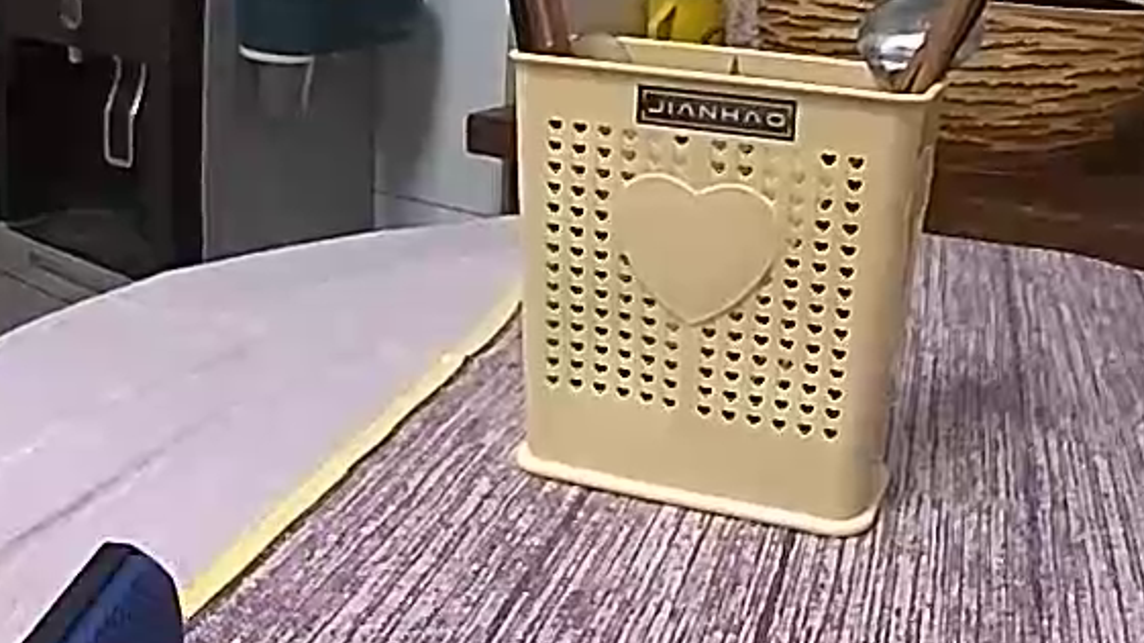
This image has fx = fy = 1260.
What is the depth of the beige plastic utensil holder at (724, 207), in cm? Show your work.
Real size: about 13.1 cm
Opposite edges: (526, 251), (905, 306)
Size in the image = sqrt((905 - 526)^2 + (306 - 251)^2) = 383 px
Depth = focal length * real size / size in the image = 1260 * 13.1 / 383 = 43.1 cm
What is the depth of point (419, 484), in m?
0.437
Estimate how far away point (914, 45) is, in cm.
43.9
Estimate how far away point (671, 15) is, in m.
1.352
